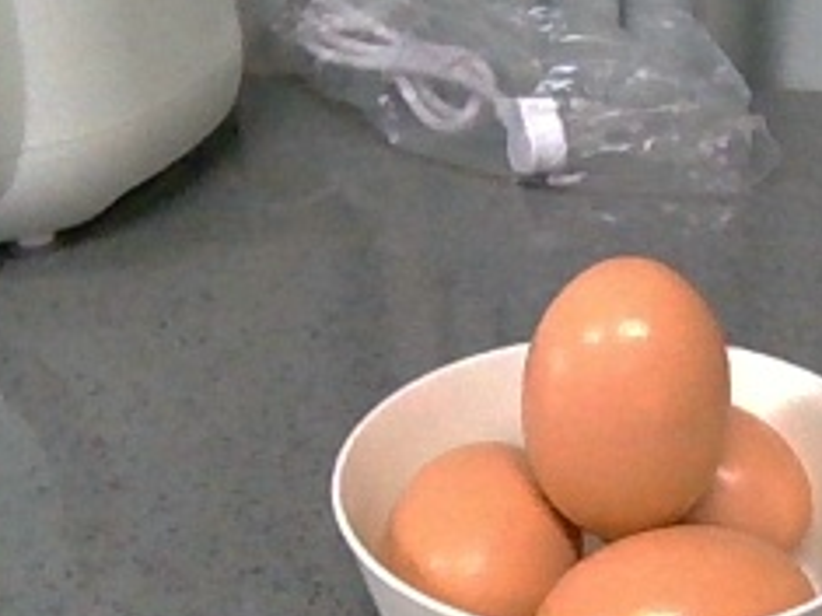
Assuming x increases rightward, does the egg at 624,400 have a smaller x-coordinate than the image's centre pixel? No.
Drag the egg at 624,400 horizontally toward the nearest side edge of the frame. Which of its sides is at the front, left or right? Right.
